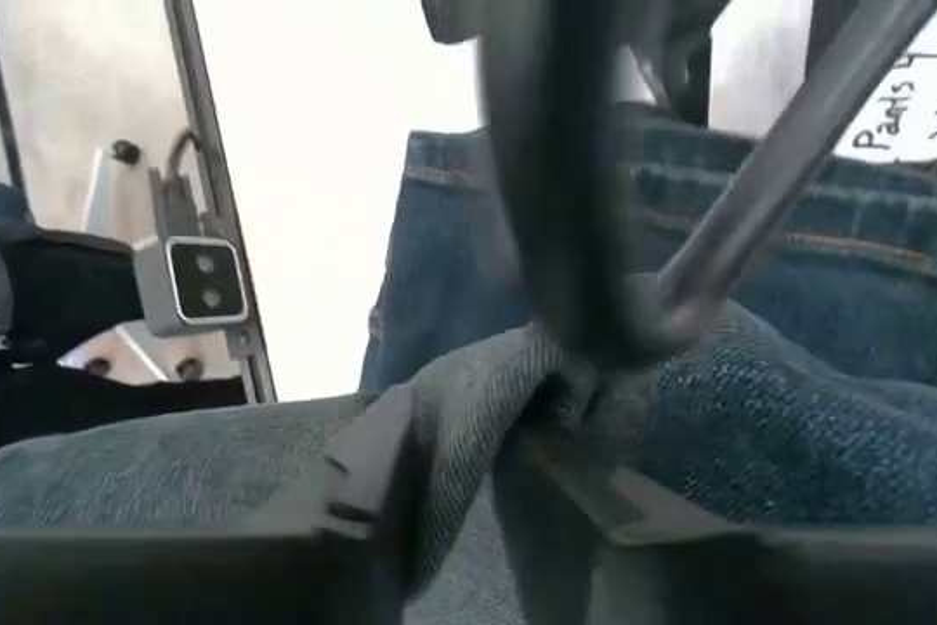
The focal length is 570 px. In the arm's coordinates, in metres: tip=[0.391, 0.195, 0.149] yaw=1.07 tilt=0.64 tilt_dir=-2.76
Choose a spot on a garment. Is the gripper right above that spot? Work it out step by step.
Garment: at (785, 424)
Spot straight below the gripper: (601, 367)
Gap right in the image: about 0.056 m
Gap up in the image: about -0.002 m
Image right, in the arm's axes = (cos(yaw), sin(yaw)) = (cos(1.07), sin(1.07)) = (0.480, 0.877)
Image up, in the arm's axes = (-sin(yaw), cos(yaw)) = (-0.877, 0.480)
Move = gap right * image right + gap up * image up = 0.056 * (0.480, 0.877) + (-0.002) * (-0.877, 0.480) = (0.029, 0.048) m
New position = tip + move = (0.391, 0.195) + (0.029, 0.048) = (0.420, 0.243) m
Distance to move = sqrt(0.029^2 + 0.048^2) = 0.056 m
Lined up (within 0.02 m)? 0.056 >= 0.02, so no
